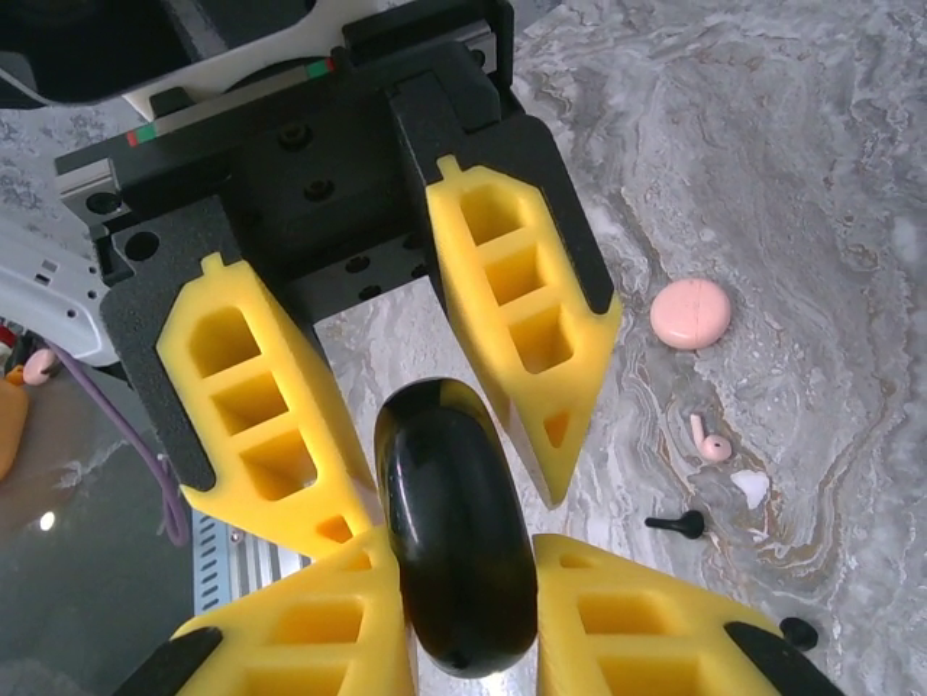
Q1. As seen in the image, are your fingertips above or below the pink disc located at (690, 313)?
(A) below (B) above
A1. (A)

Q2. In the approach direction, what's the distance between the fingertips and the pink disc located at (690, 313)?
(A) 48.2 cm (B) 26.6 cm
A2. (B)

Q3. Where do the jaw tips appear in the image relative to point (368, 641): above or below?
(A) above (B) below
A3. (A)

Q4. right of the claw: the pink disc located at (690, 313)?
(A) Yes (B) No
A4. (A)

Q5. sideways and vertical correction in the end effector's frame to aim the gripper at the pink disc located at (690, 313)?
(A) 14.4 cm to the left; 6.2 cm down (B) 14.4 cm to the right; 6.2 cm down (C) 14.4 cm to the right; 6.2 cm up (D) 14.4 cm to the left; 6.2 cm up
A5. (B)

